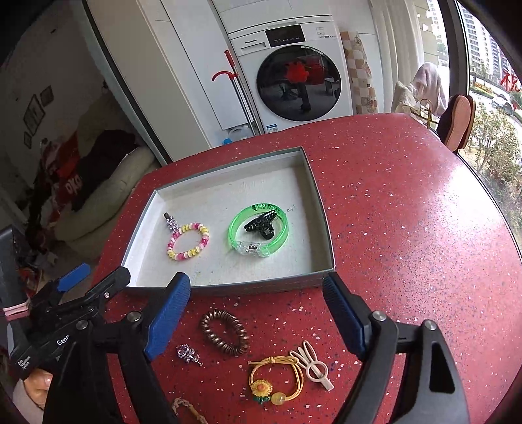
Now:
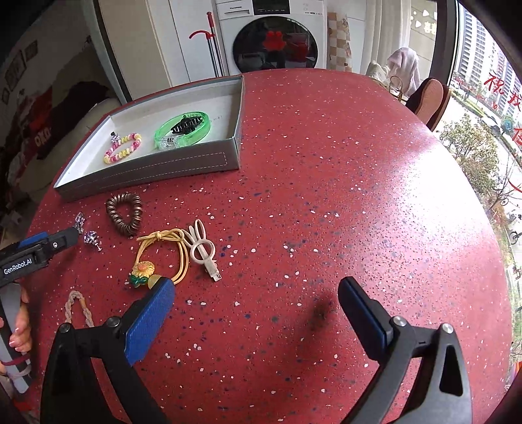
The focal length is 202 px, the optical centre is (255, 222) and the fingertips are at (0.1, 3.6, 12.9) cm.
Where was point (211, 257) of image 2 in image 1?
[326, 376]
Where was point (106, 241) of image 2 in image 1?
[206, 356]
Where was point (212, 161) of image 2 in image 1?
[310, 283]
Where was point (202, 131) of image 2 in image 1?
[284, 235]
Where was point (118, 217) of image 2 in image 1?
[220, 340]
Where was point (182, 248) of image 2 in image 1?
[297, 369]
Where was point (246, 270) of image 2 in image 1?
[351, 378]
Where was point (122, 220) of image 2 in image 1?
[224, 342]
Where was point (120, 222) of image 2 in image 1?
[224, 345]
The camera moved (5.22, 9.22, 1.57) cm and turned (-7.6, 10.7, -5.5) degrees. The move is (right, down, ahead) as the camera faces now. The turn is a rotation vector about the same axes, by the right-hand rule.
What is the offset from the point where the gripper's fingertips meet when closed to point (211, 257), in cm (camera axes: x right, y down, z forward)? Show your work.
Match in image 1: (326, 376)
Lens distortion: too large to triangulate
Estimated depth ~ 13.4 cm
Right of the camera = (x - centre x) * depth / focal length = (211 - 255) * 13.4 / 202 = -2.9 cm
Down from the camera = (y - centre y) * depth / focal length = (257 - 222) * 13.4 / 202 = 2.3 cm
Offset = (right, down, depth) - fingertips = (-2.9, 2.3, 13.4) - (0.1, 3.6, 12.9) = (-3.0, -1.3, 0.5) cm
Between the fingers? maybe
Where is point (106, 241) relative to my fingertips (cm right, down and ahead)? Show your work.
Match in image 1: (206, 356)
Lens distortion: too large to triangulate
Estimated depth ~ 16.1 cm
Right of the camera ~ -14.9 cm
Down from the camera ~ 1.9 cm
Offset = (right, down, depth) - fingertips = (-14.9, 1.9, 16.1) - (0.1, 3.6, 12.9) = (-15.0, -1.7, 3.2) cm
Between the fingers? no
